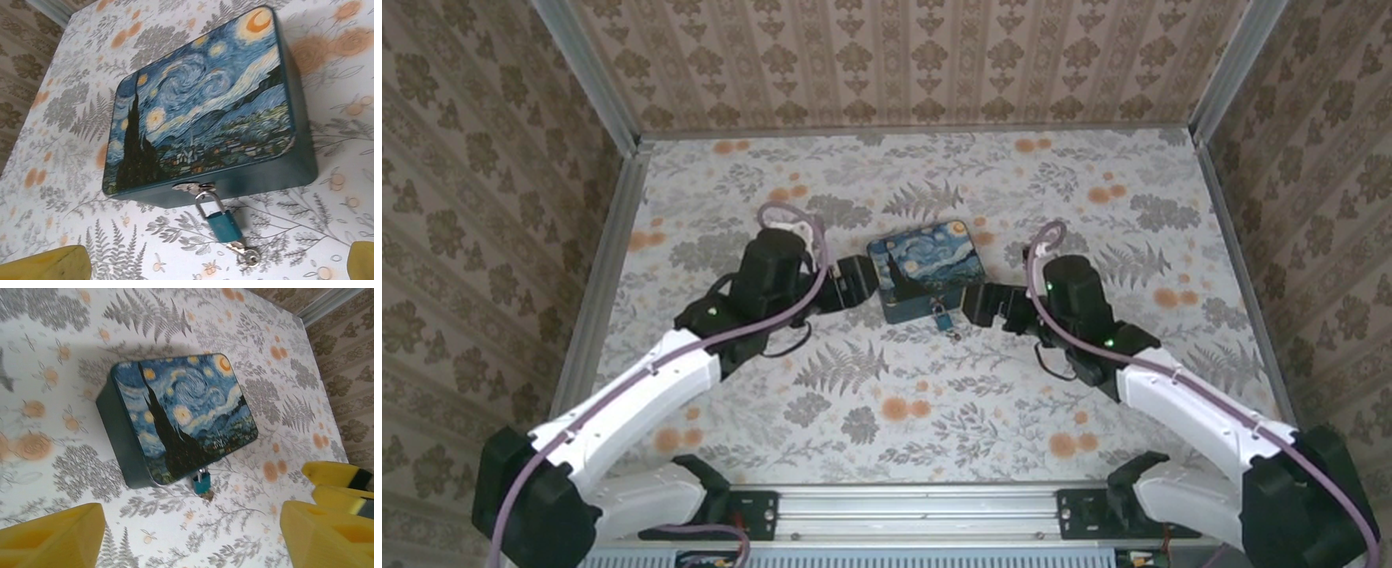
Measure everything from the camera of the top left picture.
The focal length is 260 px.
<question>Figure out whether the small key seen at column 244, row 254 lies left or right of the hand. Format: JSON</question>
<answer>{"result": "right"}</answer>
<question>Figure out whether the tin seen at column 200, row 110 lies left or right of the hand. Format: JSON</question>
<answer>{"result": "left"}</answer>
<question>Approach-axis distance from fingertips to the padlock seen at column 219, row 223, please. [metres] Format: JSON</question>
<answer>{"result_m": 0.100}</answer>
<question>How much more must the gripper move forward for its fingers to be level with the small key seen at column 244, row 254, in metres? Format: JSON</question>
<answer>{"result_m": 0.092}</answer>
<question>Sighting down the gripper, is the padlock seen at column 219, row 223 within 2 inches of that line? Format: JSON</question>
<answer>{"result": false}</answer>
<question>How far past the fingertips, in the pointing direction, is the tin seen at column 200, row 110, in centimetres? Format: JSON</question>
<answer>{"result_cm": 12.3}</answer>
